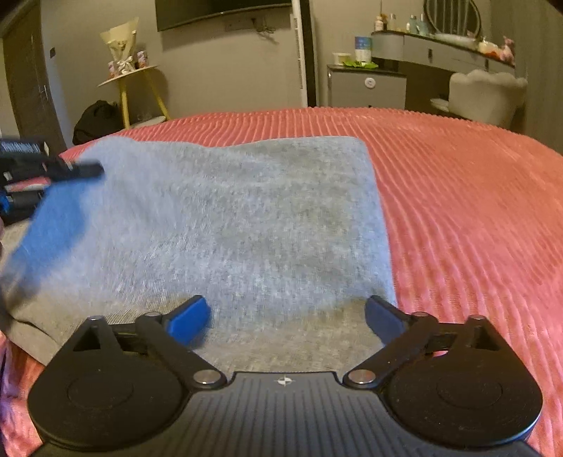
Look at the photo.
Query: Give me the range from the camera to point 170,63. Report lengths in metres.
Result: about 1.46 metres
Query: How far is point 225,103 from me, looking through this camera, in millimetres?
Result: about 1668 millimetres
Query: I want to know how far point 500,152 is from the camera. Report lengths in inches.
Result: about 13 inches
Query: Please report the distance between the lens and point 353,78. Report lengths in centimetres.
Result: about 112 centimetres
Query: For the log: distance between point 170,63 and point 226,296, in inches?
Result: about 80 inches
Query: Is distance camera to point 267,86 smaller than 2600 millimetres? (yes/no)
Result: yes
